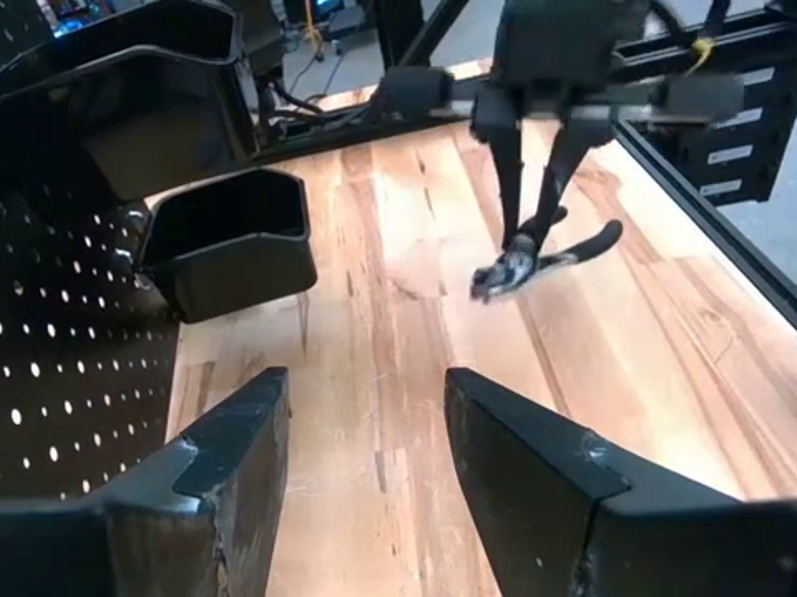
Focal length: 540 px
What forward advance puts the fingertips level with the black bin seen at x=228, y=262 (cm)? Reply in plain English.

About 25.4 cm, forward only.

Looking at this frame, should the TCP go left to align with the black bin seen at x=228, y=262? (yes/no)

yes

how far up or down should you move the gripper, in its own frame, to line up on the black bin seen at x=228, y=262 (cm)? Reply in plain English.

The gripper should go 4.3 cm down.

